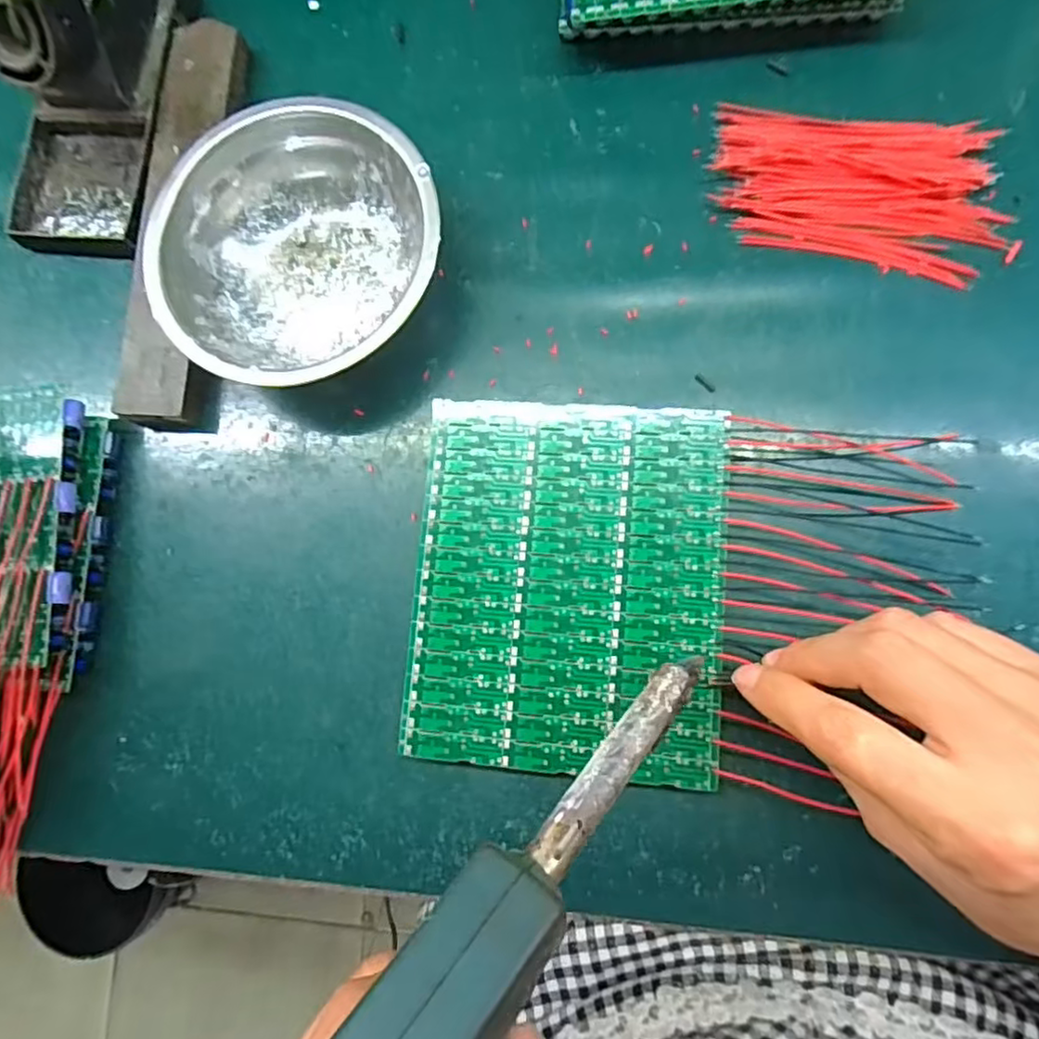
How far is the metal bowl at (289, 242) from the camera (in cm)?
28.7
